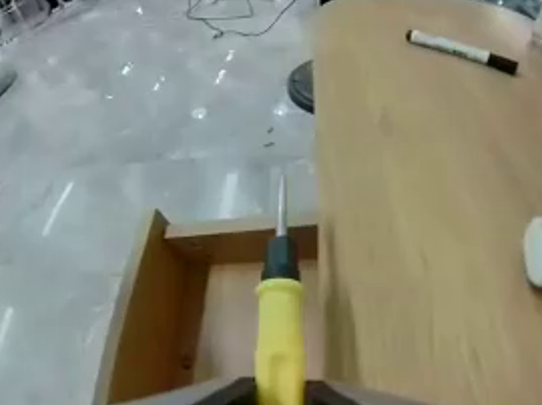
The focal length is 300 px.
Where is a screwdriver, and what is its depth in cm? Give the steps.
Position in the image: (276, 339)
Edges: (256, 363), (306, 362)
Apparent span = sqrt((306 - 256)^2 + (363 - 362)^2) = 50 px
True span: about 1.9 cm
Distance from the camera = focal length * true span / apparent span = 300 * 1.9 / 50 = 11.4 cm
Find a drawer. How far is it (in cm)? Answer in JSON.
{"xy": [177, 309], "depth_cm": 27.9}
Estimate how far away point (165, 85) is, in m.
1.20
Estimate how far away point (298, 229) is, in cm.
25.6
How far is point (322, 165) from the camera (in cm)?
22.6
